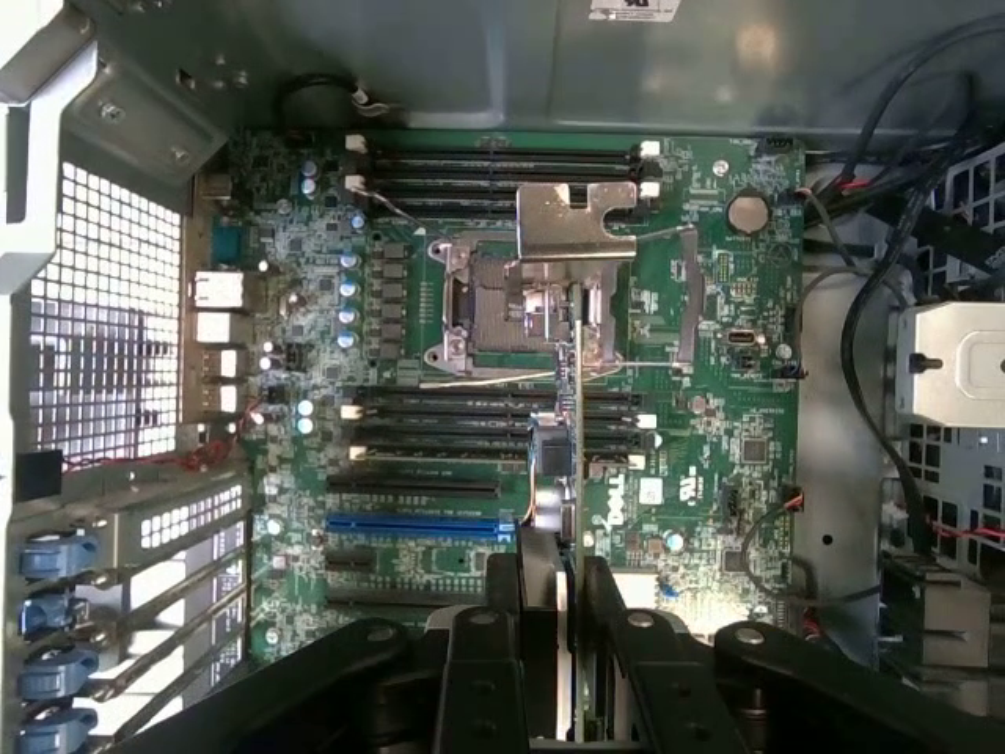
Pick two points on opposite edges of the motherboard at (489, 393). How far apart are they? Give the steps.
True size: about 28.5 cm
Opposite edges: (248, 396), (796, 390)
Apparent size = sqrt((796 - 248)^2 + (396 - 390)^2) = 548 px
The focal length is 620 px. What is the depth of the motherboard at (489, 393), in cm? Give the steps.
Depth = focal length * true size / apparent size = 620 * 28.5 / 548 = 32.2 cm
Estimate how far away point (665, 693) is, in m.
0.081
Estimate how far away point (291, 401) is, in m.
0.326
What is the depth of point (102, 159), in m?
0.228
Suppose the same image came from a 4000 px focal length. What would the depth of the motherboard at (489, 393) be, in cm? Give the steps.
Depth = focal length * true size / apparent size = 4000 * 28.5 / 548 = 208.0 cm
